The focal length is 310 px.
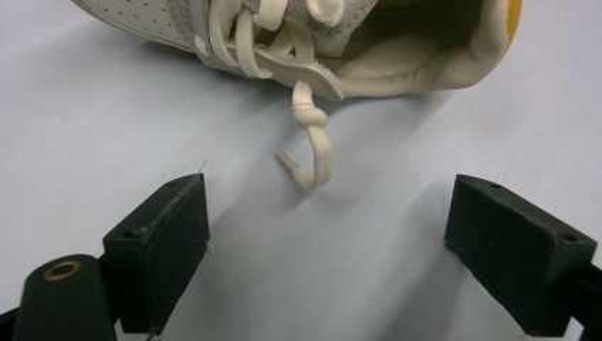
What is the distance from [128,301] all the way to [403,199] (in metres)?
0.089

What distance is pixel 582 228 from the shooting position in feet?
0.347

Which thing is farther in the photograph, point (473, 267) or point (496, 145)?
point (496, 145)

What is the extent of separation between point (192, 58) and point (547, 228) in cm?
14.6

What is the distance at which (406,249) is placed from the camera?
0.338ft

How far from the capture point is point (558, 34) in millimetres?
151

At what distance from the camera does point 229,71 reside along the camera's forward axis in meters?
0.141

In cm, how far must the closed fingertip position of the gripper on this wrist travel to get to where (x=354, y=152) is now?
1.9

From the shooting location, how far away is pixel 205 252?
0.098 m

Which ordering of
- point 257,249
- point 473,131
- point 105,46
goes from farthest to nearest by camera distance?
1. point 105,46
2. point 473,131
3. point 257,249

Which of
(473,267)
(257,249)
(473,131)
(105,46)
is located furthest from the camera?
(105,46)

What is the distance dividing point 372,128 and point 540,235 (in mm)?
73

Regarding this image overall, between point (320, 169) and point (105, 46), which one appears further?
point (105, 46)

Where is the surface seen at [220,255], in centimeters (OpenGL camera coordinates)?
(-2.6, -2.9, -10.3)

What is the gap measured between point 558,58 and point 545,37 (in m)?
0.014

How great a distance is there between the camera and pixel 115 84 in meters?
0.138

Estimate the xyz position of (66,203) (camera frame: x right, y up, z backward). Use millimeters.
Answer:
(-86, -12, -112)

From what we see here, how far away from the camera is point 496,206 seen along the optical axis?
2.86 inches

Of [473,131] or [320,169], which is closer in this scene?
[320,169]

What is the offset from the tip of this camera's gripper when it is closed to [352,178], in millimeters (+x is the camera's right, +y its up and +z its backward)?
(9, 4, -3)

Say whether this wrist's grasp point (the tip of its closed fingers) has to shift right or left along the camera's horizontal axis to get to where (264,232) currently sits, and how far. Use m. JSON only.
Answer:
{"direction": "left", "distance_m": 0.023}

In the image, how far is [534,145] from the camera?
0.398 ft

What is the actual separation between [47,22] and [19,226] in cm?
11.3

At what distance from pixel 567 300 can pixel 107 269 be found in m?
0.092

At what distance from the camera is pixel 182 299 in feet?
0.316

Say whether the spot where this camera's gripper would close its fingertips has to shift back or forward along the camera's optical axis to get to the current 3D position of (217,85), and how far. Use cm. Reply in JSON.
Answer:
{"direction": "forward", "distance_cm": 2.5}

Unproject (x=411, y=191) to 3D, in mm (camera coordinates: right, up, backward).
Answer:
(41, -8, -113)
